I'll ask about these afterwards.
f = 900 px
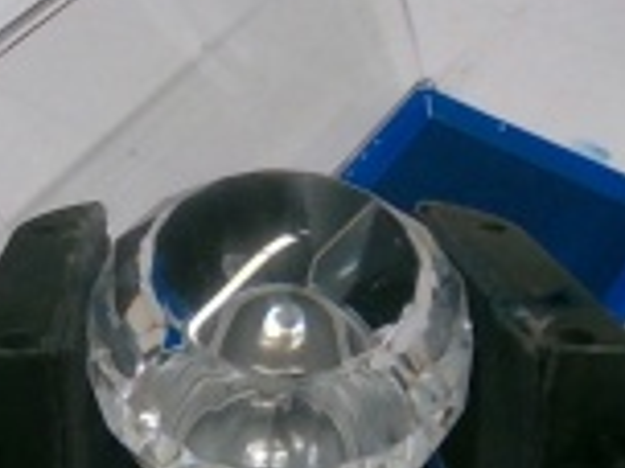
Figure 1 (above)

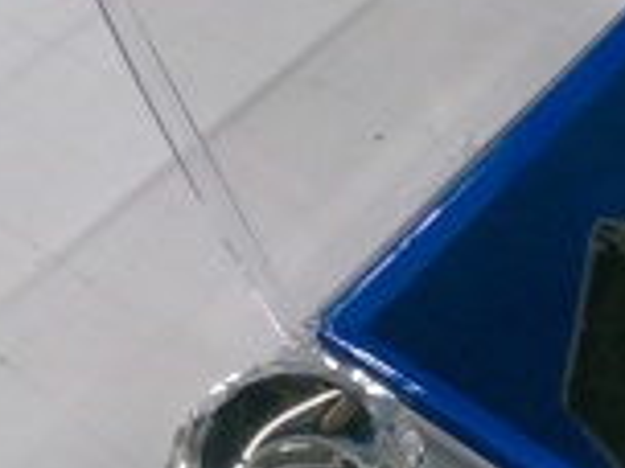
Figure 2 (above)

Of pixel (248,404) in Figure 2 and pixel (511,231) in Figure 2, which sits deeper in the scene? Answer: pixel (511,231) in Figure 2
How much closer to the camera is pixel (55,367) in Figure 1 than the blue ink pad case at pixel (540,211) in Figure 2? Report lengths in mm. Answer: 130
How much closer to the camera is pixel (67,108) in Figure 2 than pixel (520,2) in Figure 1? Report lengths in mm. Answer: 55
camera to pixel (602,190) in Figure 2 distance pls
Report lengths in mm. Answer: 211
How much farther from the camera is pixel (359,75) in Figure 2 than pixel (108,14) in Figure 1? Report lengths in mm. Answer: 82
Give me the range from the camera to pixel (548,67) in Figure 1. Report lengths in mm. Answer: 305
